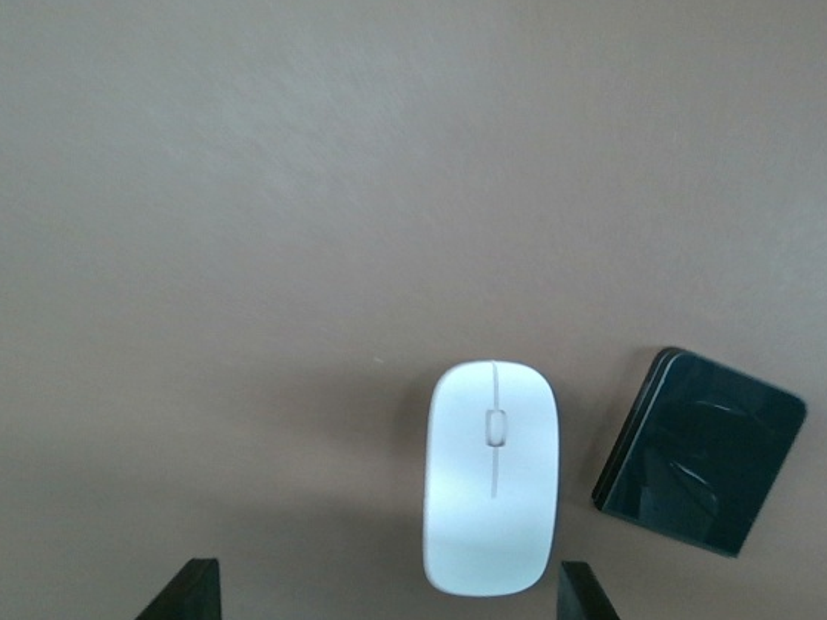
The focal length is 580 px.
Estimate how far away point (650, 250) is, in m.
0.26
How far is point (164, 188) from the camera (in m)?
0.24
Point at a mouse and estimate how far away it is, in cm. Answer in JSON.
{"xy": [488, 477], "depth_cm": 25.1}
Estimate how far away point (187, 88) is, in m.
0.23
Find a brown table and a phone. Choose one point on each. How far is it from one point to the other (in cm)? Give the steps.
Brown table: pixel (243, 218), depth: about 24.6 cm
Phone: pixel (700, 471), depth: about 25.7 cm
Difference in the image plane: about 23.1 cm
Depth difference = 25.7 - 24.6 = 1.1 cm
Distance = sqrt(difference in the image plane^2 + depth difference^2) = sqrt(23.1^2 + 1.1^2) = 23.1 cm
